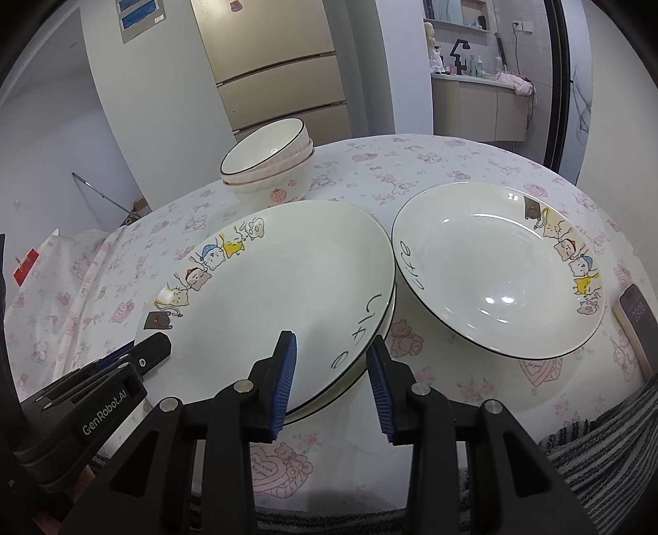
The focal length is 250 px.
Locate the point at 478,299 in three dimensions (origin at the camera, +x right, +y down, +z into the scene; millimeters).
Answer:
(116, 19, 169)

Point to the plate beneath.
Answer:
(352, 375)

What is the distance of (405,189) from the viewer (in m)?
0.295

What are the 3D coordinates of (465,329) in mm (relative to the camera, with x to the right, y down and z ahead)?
(79, 31, 127)

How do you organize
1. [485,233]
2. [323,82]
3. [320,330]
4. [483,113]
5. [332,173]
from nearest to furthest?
[320,330]
[485,233]
[332,173]
[323,82]
[483,113]

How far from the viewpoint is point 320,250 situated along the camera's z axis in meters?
0.203

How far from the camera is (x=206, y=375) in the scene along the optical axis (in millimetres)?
149

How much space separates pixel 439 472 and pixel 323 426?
104mm

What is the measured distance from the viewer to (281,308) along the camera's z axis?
18.7 cm

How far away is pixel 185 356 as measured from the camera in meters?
0.158

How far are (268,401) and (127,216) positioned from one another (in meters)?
3.647

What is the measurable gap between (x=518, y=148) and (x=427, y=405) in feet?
7.267

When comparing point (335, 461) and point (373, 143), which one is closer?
point (335, 461)

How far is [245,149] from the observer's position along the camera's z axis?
0.977ft

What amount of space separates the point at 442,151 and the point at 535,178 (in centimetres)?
17.1

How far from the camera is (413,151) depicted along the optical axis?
0.383 meters

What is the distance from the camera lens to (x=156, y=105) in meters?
1.038

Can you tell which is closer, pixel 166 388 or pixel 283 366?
pixel 283 366
